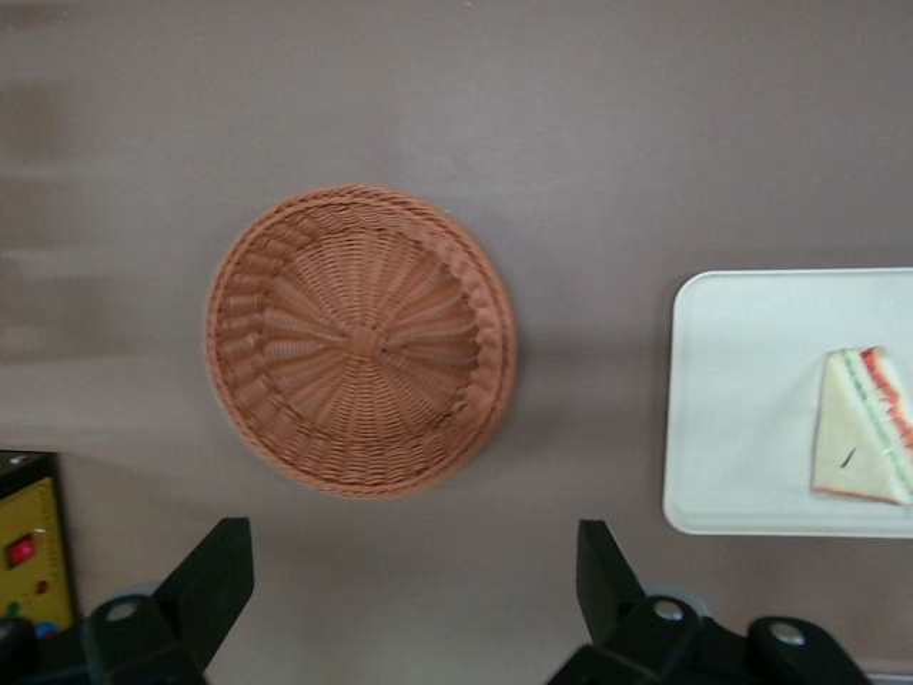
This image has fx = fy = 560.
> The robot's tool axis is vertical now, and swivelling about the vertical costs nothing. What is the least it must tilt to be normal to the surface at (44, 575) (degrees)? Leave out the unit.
90
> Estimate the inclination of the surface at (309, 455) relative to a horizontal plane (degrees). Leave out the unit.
55
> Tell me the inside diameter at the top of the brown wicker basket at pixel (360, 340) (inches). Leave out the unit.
11
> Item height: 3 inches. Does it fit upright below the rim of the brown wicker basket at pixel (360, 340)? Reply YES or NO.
NO
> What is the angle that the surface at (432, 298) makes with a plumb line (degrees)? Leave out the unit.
88
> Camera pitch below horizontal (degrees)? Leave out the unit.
78
